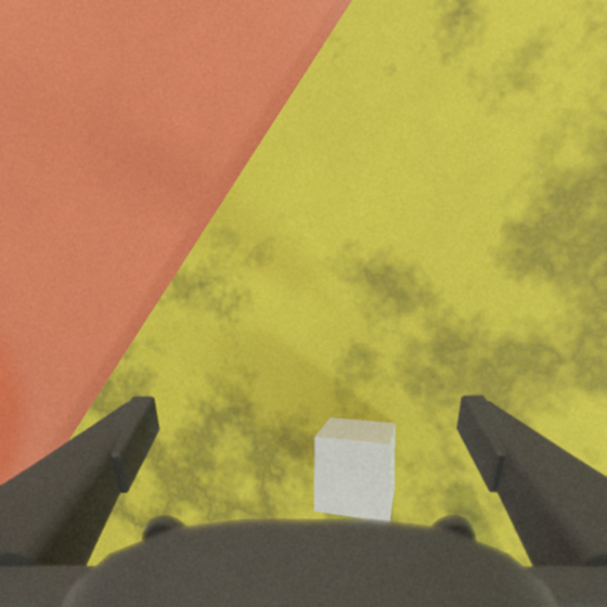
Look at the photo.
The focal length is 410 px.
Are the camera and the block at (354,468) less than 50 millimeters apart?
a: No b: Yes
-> a
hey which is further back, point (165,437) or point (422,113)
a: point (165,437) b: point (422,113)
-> a
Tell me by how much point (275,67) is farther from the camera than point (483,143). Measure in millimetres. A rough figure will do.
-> 22 millimeters.
